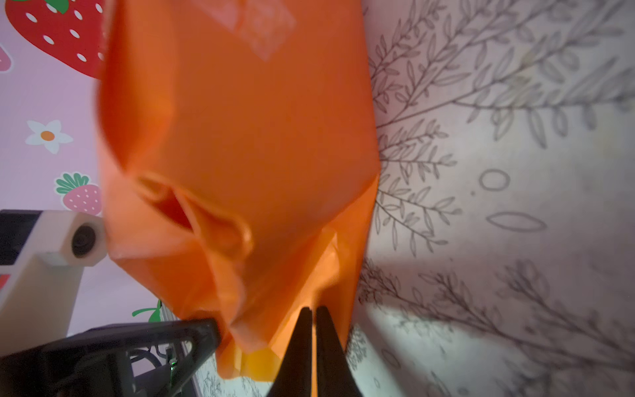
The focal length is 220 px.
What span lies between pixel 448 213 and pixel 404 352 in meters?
0.05

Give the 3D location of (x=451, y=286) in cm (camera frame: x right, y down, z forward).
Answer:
(4.4, 2.7, 7.1)

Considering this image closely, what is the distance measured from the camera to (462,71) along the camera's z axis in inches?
2.70

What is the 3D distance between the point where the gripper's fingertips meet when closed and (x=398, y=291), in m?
0.04

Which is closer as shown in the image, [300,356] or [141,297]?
[300,356]

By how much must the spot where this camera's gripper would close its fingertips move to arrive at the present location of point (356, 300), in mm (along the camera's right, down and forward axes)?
(19, -6, 5)

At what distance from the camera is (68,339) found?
0.10m

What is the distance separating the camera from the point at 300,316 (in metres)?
0.09

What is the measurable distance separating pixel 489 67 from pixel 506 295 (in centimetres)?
6.0

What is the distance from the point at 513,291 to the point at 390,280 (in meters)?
0.04

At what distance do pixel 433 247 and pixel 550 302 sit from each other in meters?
0.03

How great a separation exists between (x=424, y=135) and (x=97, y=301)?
771mm

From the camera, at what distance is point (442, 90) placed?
0.07 m

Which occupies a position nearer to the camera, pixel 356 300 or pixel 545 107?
pixel 545 107

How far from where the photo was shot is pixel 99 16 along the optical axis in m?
0.49

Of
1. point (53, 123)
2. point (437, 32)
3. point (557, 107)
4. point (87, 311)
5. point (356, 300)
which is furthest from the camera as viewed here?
point (87, 311)

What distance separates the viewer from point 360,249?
95 millimetres

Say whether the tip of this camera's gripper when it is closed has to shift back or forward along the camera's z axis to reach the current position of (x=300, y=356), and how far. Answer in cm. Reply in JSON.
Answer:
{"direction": "back", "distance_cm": 2.7}

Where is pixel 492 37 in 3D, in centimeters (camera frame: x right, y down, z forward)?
(5.1, -4.2, 6.3)

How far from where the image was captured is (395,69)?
0.09 m

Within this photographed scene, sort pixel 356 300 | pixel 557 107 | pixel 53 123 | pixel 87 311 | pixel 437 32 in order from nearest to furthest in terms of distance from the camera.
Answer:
pixel 557 107 < pixel 437 32 < pixel 356 300 < pixel 53 123 < pixel 87 311

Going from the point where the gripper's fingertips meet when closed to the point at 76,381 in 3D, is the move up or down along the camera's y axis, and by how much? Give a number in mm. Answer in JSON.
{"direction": "down", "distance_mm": 24}

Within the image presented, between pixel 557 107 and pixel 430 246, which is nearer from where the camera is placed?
pixel 557 107

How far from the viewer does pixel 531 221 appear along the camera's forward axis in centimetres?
5.7

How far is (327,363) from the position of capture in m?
0.07

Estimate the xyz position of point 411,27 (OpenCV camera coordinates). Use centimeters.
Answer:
(3.6, -5.7, 8.1)

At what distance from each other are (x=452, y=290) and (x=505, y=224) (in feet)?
0.08
